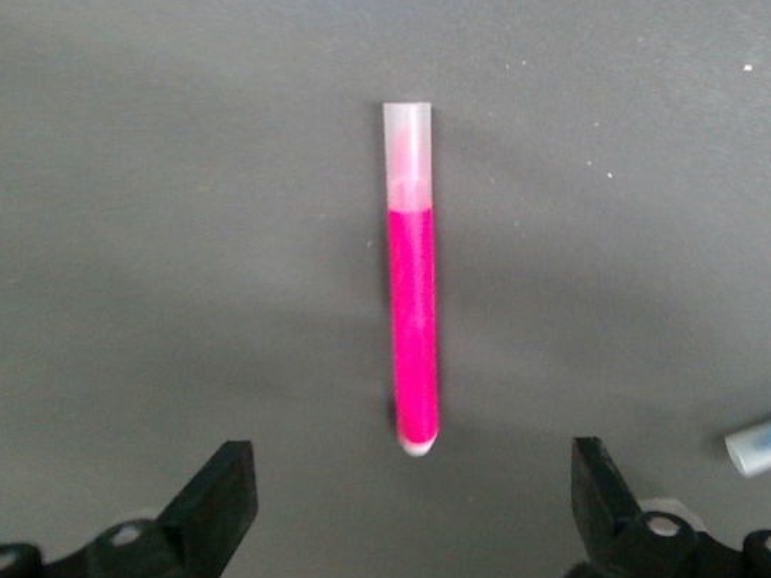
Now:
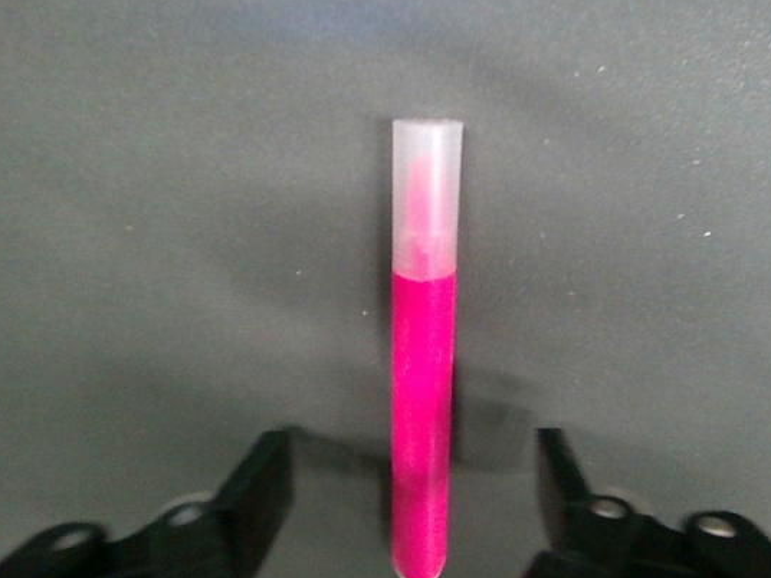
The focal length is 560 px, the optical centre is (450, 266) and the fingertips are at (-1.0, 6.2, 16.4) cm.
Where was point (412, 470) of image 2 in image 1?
[407, 349]
